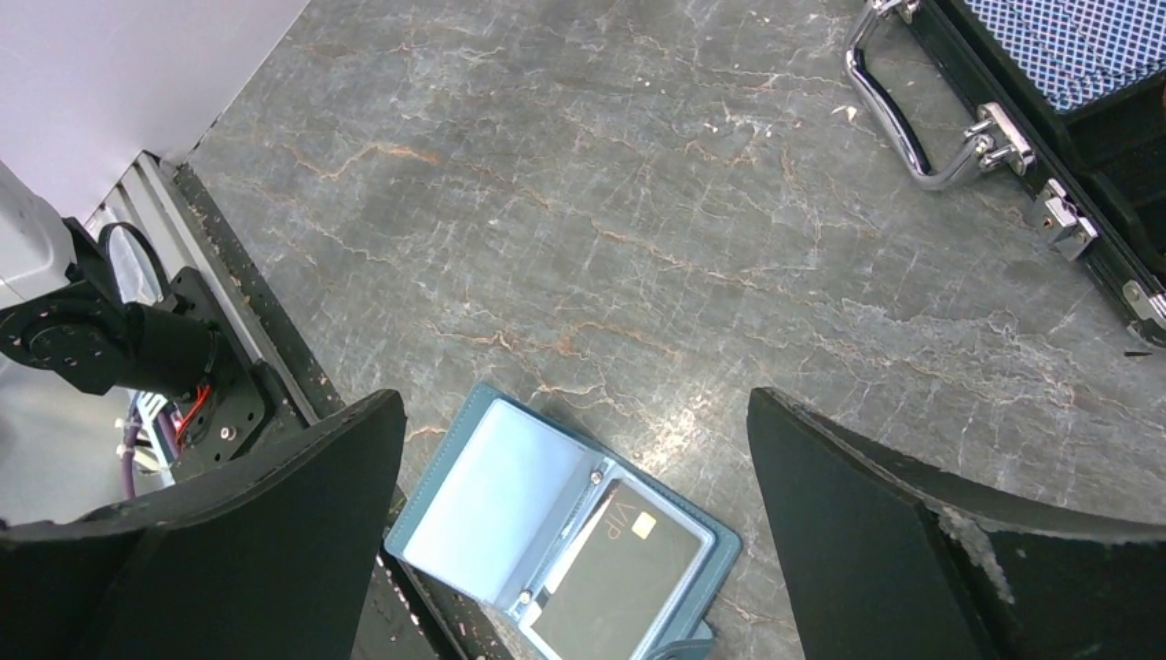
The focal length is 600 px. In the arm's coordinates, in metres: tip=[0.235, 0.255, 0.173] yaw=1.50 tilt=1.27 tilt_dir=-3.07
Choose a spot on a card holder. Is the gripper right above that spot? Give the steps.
Card holder: at (481, 502)
Where the gripper would land: (716, 471)
Error right in the image: about -0.111 m
Error up in the image: about -0.013 m
Image right, in the arm's axes = (cos(yaw), sin(yaw)) = (cos(1.50), sin(1.50)) = (0.071, 0.997)
Image up, in the arm's axes = (-sin(yaw), cos(yaw)) = (-0.997, 0.071)
Move = error right * image right + error up * image up = -0.111 * (0.071, 0.997) + (-0.013) * (-0.997, 0.071) = (0.005, -0.112) m
Goal = tip + move = (0.235, 0.255) + (0.005, -0.112) = (0.240, 0.143) m
Length of the move = sqrt(0.005^2 + (-0.112)^2) = 0.112 m
Lined up (within 0.02 m)? 0.112 >= 0.02, so no
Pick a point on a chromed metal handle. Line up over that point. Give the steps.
Chromed metal handle: at (908, 131)
Where the gripper would land: (716, 471)
Error right in the image: about 0.109 m
Error up in the image: about 0.153 m
Image right, in the arm's axes = (cos(yaw), sin(yaw)) = (cos(1.50), sin(1.50)) = (0.071, 0.997)
Image up, in the arm's axes = (-sin(yaw), cos(yaw)) = (-0.997, 0.071)
Move = error right * image right + error up * image up = 0.109 * (0.071, 0.997) + 0.153 * (-0.997, 0.071) = (-0.145, 0.120) m
Goal = tip + move = (0.235, 0.255) + (-0.145, 0.120) = (0.090, 0.375) m
Length of the move = sqrt((-0.145)^2 + 0.120^2) = 0.188 m
Lined up already (within 0.02 m)? 0.188 >= 0.02, so no
